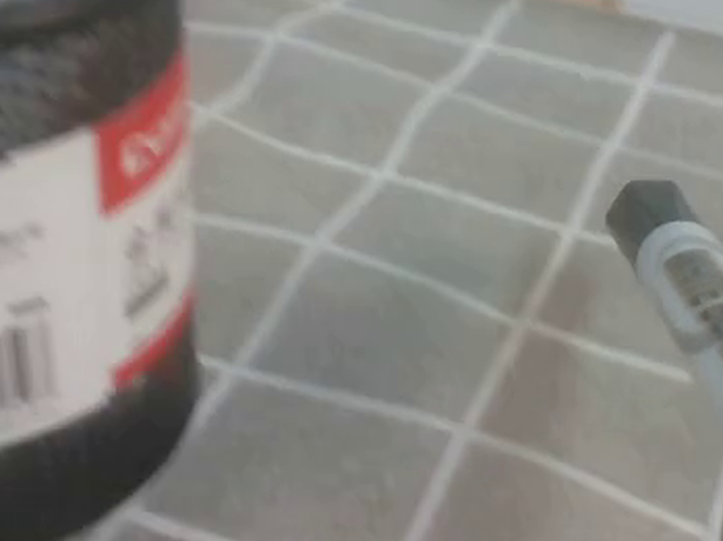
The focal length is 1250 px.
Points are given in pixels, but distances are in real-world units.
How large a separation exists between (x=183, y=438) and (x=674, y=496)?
8.9 cm

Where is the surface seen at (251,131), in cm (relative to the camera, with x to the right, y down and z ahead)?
(-2.7, -3.4, 31.0)

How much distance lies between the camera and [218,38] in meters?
0.345

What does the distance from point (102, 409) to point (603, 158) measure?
6.25 inches

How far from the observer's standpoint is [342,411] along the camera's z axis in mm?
235

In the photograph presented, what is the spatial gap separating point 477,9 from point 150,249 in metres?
0.206

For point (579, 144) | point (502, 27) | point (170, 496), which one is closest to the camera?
point (170, 496)

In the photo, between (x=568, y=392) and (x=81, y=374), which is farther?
(x=568, y=392)

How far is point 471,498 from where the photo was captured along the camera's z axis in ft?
0.720

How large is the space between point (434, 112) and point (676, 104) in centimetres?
6.7

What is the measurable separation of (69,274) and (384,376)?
81mm

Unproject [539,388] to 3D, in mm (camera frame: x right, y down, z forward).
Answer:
(35, 23, 243)

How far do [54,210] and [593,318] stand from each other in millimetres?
129

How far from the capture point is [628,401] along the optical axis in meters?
0.242

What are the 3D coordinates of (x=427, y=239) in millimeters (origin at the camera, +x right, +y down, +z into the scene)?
(15, -7, 280)

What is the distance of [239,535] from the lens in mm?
211

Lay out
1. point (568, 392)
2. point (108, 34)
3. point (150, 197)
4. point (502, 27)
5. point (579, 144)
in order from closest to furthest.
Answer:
point (108, 34) → point (150, 197) → point (568, 392) → point (579, 144) → point (502, 27)

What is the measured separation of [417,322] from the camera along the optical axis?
0.841 ft

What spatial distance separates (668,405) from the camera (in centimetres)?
24.2

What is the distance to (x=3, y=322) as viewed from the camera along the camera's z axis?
17.8cm

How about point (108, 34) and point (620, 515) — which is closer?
point (108, 34)

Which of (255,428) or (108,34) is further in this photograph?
(255,428)

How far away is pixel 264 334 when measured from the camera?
0.823 feet
